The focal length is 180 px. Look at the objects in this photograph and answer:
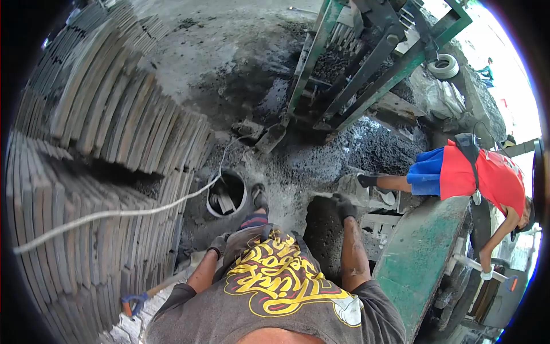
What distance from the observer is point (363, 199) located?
1230 mm

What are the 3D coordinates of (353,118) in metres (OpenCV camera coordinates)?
(0.523, -0.432, 1.043)

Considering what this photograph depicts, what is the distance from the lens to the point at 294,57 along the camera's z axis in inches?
68.20

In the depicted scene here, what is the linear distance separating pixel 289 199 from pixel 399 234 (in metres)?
0.957

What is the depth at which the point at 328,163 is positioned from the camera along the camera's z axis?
154.9 centimetres

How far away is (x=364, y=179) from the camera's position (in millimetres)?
1169

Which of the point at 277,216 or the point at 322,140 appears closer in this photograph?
the point at 277,216

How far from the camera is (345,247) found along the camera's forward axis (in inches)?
20.34

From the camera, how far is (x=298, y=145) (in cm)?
155.4

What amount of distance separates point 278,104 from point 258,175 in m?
0.732

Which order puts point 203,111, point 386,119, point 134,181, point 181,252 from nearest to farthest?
point 134,181, point 386,119, point 181,252, point 203,111

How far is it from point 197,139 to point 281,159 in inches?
30.43

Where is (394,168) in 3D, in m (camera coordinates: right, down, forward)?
(1.264, -0.153, 1.576)

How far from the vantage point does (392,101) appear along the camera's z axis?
0.827 meters

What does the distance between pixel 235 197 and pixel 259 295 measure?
98.4 cm

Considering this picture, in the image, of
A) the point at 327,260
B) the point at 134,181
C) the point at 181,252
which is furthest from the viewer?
the point at 327,260

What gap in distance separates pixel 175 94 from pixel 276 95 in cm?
107.2

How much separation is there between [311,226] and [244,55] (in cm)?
208.0

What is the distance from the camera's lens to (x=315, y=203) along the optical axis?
1858mm

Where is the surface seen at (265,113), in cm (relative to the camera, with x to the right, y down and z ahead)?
(-9.8, -65.6, 158.4)

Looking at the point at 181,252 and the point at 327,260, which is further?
the point at 327,260

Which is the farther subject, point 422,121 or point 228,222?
point 422,121

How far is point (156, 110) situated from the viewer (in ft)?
1.561
